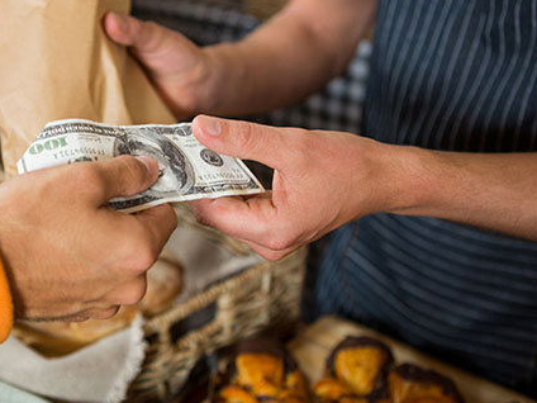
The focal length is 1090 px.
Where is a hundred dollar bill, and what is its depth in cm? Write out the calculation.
Pixel: (152, 142)
Edge pixels: (36, 140), (261, 185)
Size in pixels = sqrt((261 - 36)^2 + (185 - 140)^2) = 229 px
True size ≈ 14.7 cm
Depth = focal length * true size / size in pixels = 1090 * 14.7 / 229 = 70.0 cm
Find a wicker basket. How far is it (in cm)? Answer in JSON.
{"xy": [212, 323], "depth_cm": 93.3}
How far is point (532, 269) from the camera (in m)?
0.889
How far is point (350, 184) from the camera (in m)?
0.710
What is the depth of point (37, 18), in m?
0.717
